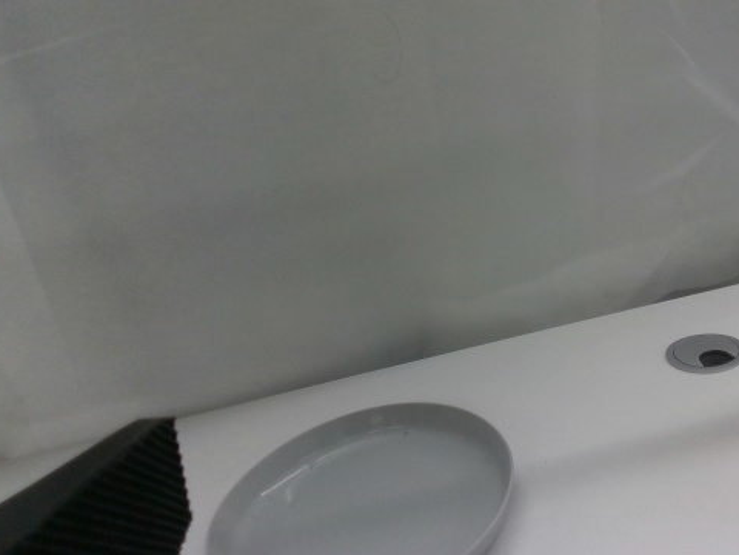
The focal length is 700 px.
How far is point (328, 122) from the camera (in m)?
0.554
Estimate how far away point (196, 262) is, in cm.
58.0
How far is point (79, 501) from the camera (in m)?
0.089
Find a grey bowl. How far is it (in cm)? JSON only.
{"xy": [388, 484], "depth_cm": 45.2}
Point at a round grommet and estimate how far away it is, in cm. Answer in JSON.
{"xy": [705, 353], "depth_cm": 53.0}
